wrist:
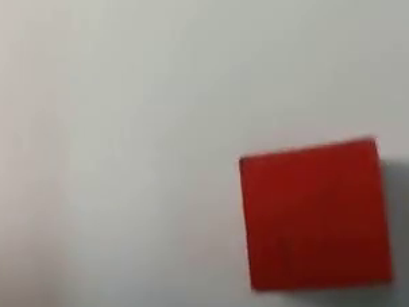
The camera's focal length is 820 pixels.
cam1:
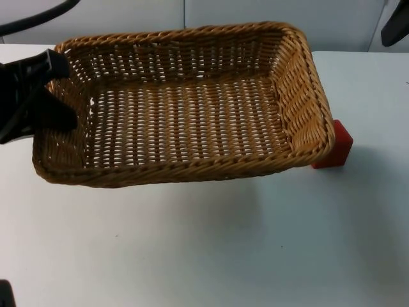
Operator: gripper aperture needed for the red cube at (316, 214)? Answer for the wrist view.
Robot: 49 millimetres.
